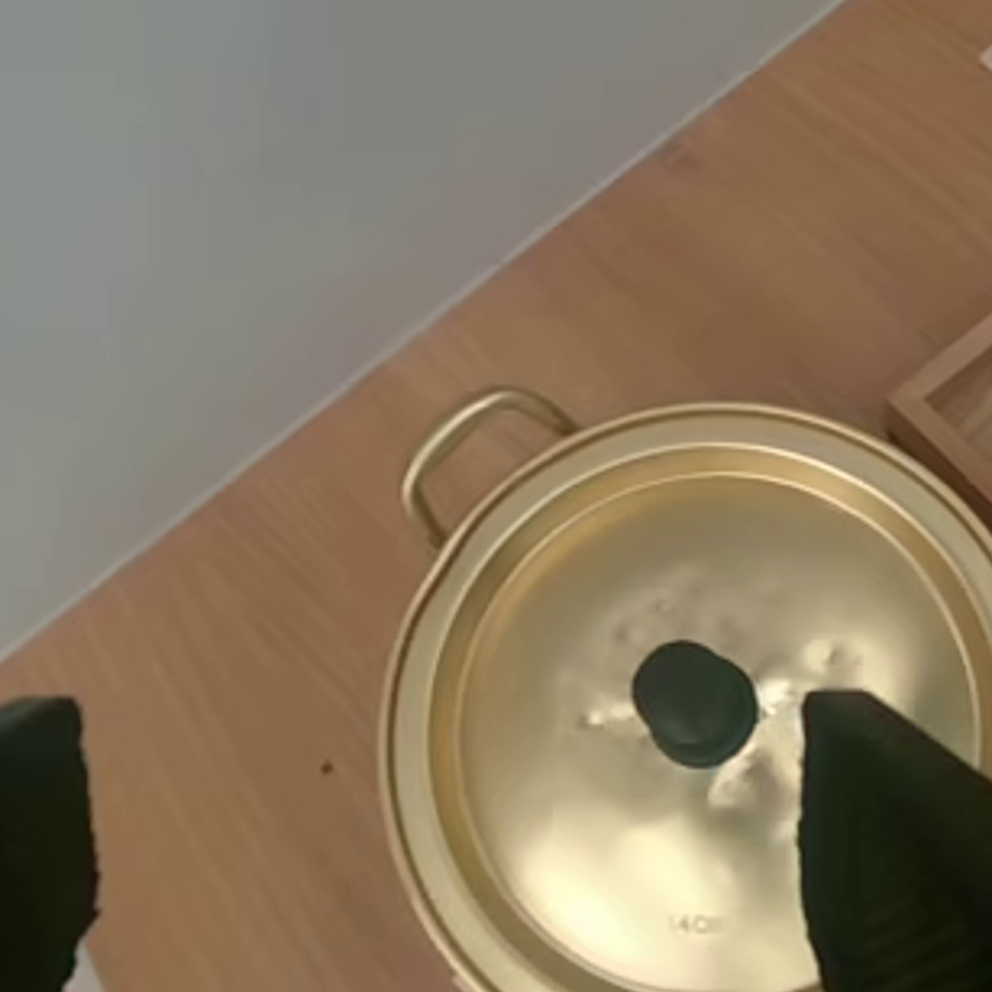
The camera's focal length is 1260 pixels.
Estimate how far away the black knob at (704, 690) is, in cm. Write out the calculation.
Real size ≈ 2.5 cm
Endpoints: (656, 739), (732, 663)
Size in pixels = √((732 − 656)² + (739 − 663)²) = 107 px
Depth = focal length × real size / size in pixels = 1260 × 2.5 / 107 = 29.4 cm
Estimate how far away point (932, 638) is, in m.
0.312
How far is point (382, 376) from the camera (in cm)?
47.3
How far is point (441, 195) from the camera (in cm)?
43.2
